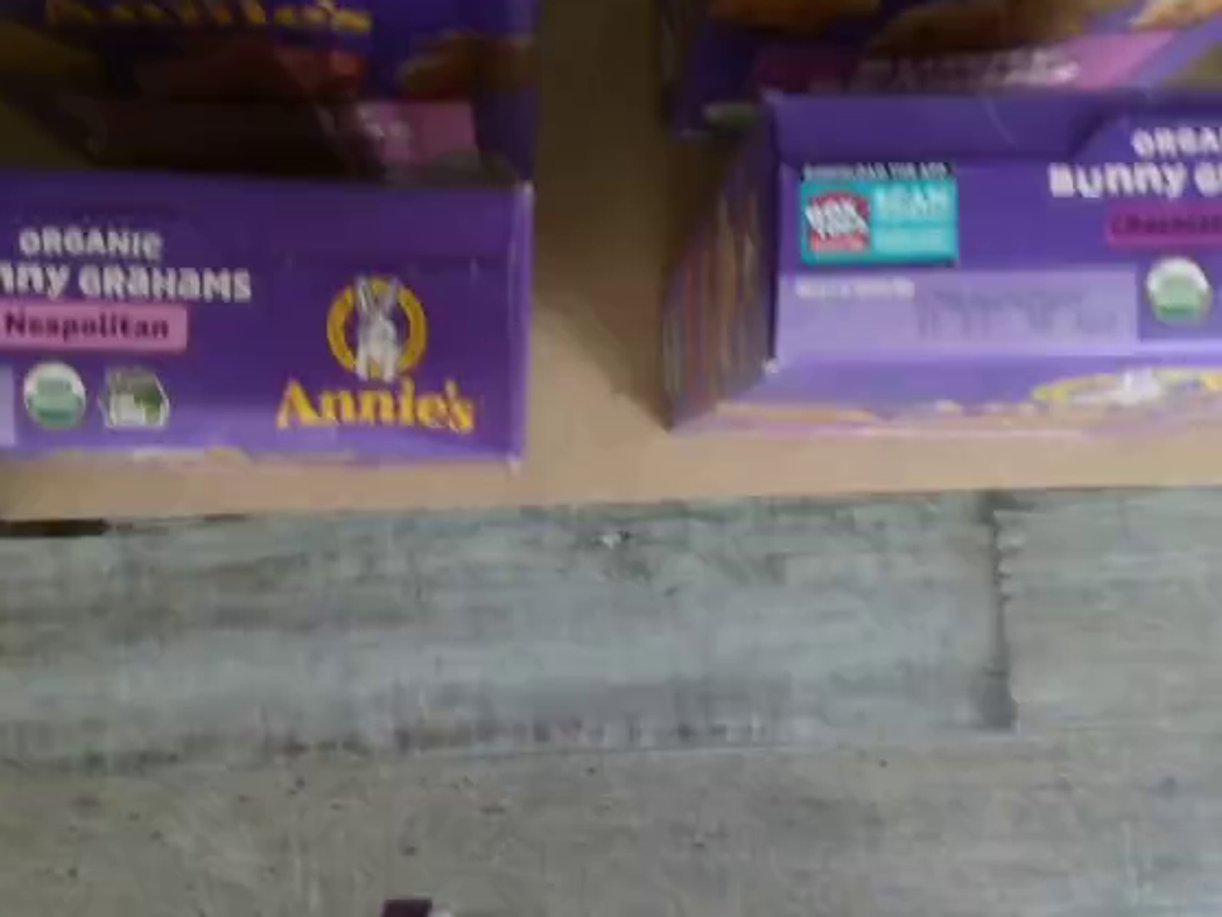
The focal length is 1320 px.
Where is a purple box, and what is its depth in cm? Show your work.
Position in the image: (5, 312)
Opposite edges: (165, 451), (176, 177)
Apparent span = sqrt((176 - 165)**2 + (451 - 177)**2) = 274 px
Actual span ~ 4.3 cm
Distance = focal length * actual span / apparent span = 1320 * 4.3 / 274 = 20.7 cm
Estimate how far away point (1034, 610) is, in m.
0.472
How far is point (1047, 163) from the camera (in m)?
0.211
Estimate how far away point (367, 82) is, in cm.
31.4
